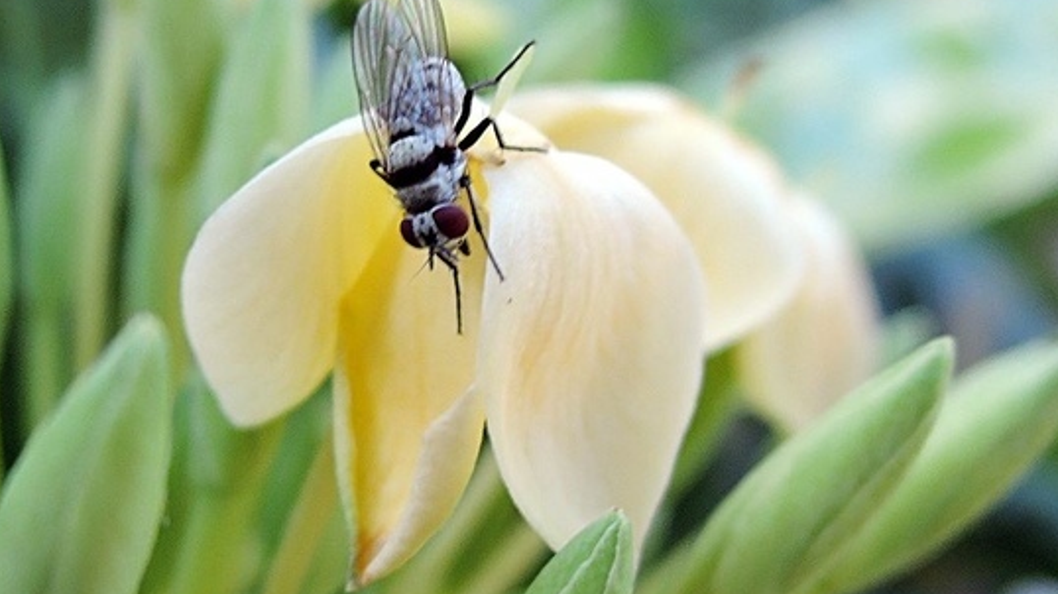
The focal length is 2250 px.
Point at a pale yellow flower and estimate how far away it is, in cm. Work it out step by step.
Location: (445, 384)
Edges: (183, 278), (699, 384)
Size in the image = √((699 − 183)² + (384 − 278)²) = 527 px
Real size ≈ 1.2 cm
Depth = focal length × real size / size in the image = 2250 × 1.2 / 527 = 5.1 cm
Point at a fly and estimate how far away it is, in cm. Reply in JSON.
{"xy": [425, 122], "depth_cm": 5.5}
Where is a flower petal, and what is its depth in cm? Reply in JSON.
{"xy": [588, 341], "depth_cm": 5.2}
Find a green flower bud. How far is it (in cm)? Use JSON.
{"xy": [67, 545], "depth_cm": 5.2}
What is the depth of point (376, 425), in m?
0.054
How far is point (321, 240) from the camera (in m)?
0.053
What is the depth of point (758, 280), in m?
0.061
